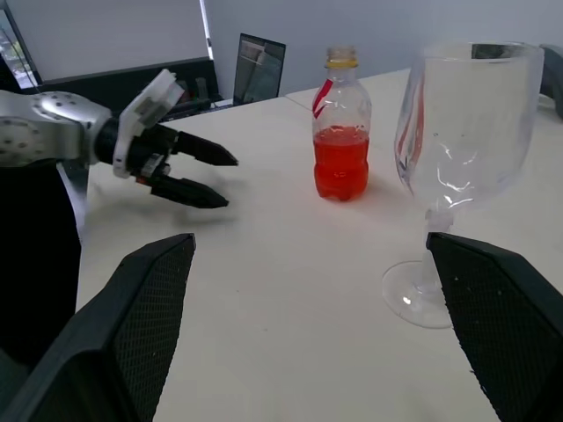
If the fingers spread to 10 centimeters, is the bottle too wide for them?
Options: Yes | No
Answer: No
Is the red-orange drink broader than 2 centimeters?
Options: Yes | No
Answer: Yes
